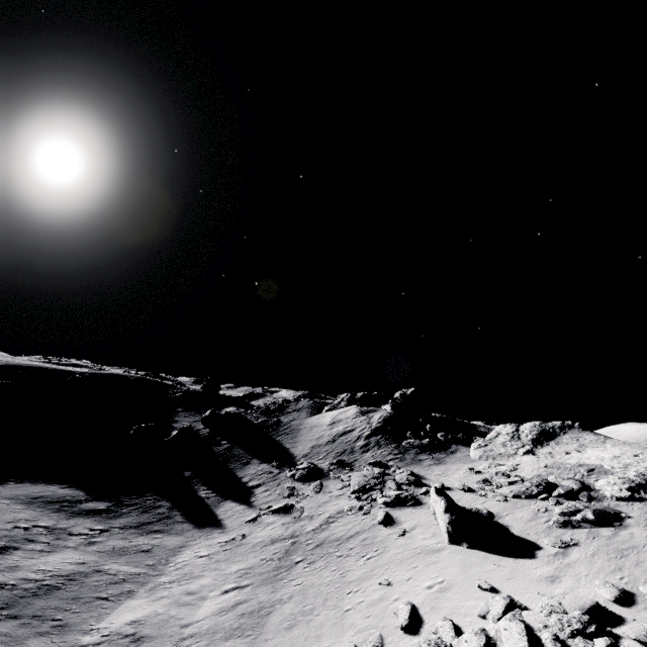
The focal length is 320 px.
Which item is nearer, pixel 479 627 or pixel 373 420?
pixel 479 627

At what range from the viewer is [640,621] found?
30.9 feet

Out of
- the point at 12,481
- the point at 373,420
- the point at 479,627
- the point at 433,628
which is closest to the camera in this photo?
the point at 479,627

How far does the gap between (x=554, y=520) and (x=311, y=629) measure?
39.1 feet

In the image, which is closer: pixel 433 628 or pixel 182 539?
pixel 433 628

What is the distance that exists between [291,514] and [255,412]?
2443 centimetres

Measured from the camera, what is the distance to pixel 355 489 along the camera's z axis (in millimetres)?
23844

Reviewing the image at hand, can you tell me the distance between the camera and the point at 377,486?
23.9 meters

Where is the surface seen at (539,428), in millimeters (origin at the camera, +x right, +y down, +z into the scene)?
(18963, 9193, 28422)

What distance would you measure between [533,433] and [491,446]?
12.4 feet

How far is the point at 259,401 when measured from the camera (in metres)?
51.4

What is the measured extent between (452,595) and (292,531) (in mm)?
11023

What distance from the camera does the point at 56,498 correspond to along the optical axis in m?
24.0

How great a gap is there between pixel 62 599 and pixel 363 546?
46.5 ft

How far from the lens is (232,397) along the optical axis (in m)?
58.9

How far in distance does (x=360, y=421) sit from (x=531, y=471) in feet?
60.2

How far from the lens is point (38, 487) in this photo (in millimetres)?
25062

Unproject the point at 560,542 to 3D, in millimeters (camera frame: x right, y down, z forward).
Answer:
(10093, 9319, 13773)

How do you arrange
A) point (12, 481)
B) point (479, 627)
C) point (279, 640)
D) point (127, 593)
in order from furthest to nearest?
point (12, 481) → point (127, 593) → point (279, 640) → point (479, 627)

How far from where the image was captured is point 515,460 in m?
25.1

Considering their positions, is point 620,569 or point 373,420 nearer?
point 620,569

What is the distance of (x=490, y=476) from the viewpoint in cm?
2142

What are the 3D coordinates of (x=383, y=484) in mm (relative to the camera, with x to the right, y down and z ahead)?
(4474, 11994, 24062)
